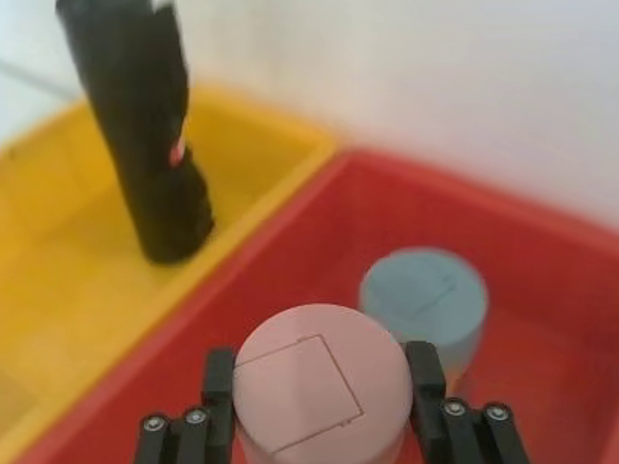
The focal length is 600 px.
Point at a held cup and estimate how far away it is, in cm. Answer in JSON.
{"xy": [316, 393], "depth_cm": 15.7}
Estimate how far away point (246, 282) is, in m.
0.282
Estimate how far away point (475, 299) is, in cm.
23.3
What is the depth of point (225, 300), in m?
0.273
